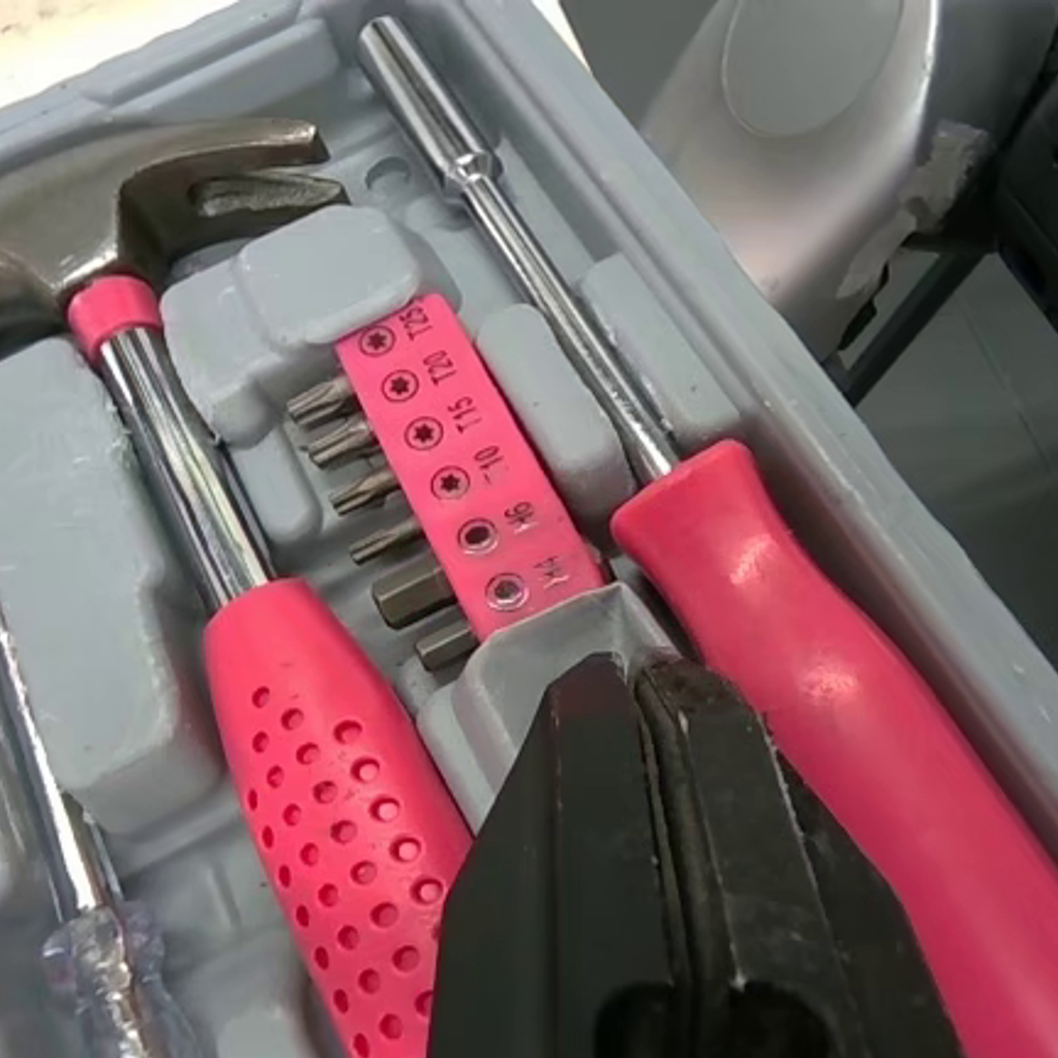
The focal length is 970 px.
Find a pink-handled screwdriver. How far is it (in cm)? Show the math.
Pixel: (356, 821)
Endpoints: (224, 737), (376, 669)
Span in pixels = √((376 - 224)² + (737 - 669)²) = 167 px
Physical span ≈ 1.8 cm
Depth = focal length × physical span / span in pixels = 970 × 1.8 / 167 = 10.5 cm
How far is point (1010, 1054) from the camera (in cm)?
8.3
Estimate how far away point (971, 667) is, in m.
0.098
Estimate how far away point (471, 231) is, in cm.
13.8
